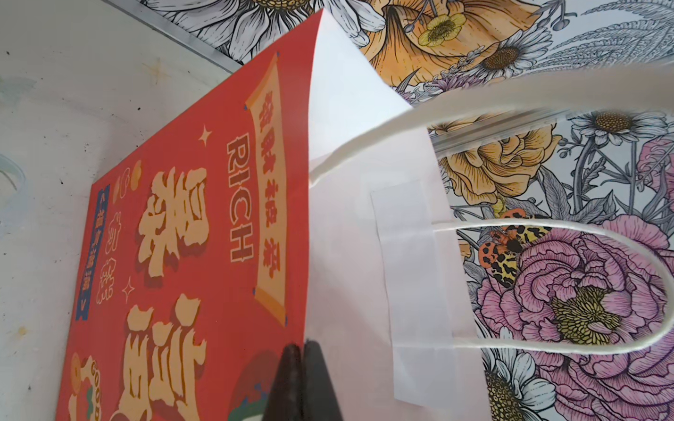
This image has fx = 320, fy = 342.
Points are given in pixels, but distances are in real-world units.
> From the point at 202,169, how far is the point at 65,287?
about 207 millimetres
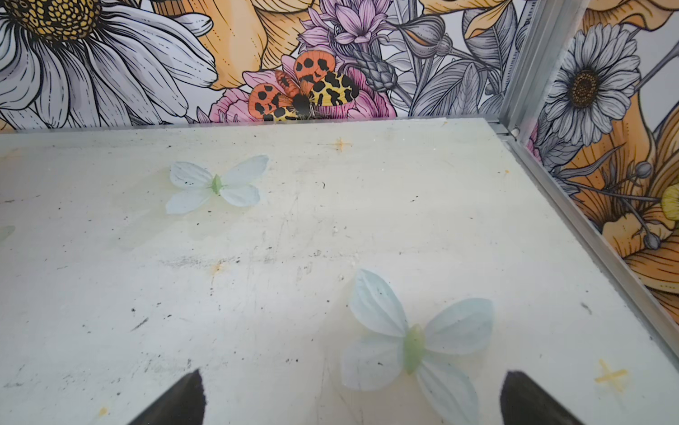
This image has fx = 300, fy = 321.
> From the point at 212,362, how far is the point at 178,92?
about 350 millimetres
